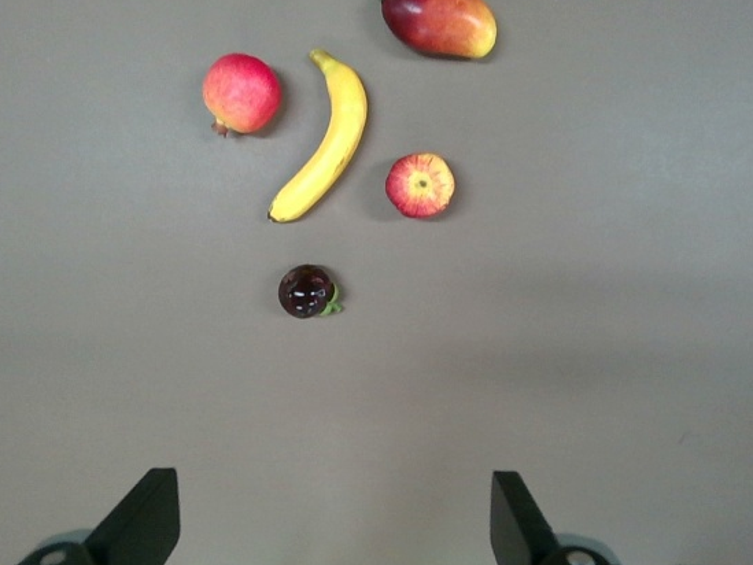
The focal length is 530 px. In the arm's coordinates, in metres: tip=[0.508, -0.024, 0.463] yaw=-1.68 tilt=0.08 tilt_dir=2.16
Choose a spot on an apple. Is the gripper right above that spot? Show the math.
Apple: at (420, 187)
Where the gripper would land: (385, 294)
Gap right in the image ≈ 0.040 m
Gap up in the image ≈ 0.119 m
Image right, in the arm's axes = (cos(yaw), sin(yaw)) = (cos(-1.68), sin(-1.68)) = (-0.109, -0.994)
Image up, in the arm's axes = (-sin(yaw), cos(yaw)) = (0.994, -0.109)
Move = gap right × image right + gap up × image up = 0.040 × (-0.109, -0.994) + 0.119 × (0.994, -0.109) = (0.114, -0.053) m
Goal = tip + move = (0.508, -0.024) + (0.114, -0.053) = (0.622, -0.077) m
Length of the move = √(0.114² + (-0.053)²) = 0.126 m
Lined up (within 0.02 m)? 0.126 ≥ 0.02, so no
